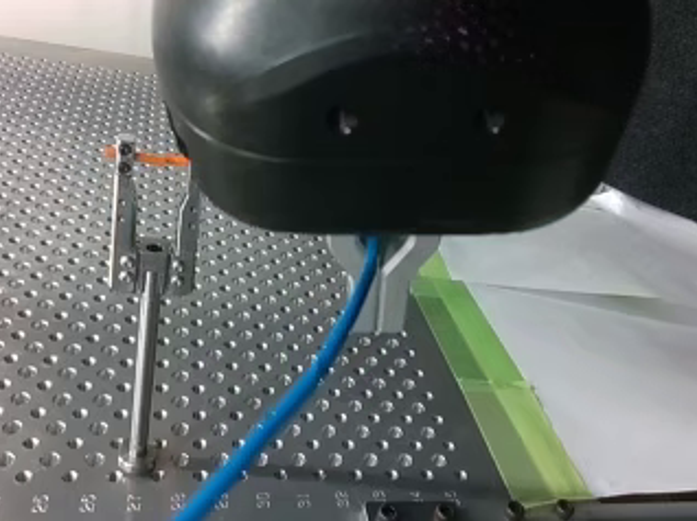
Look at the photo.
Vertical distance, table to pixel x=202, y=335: 0.000 meters
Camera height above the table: 0.267 meters
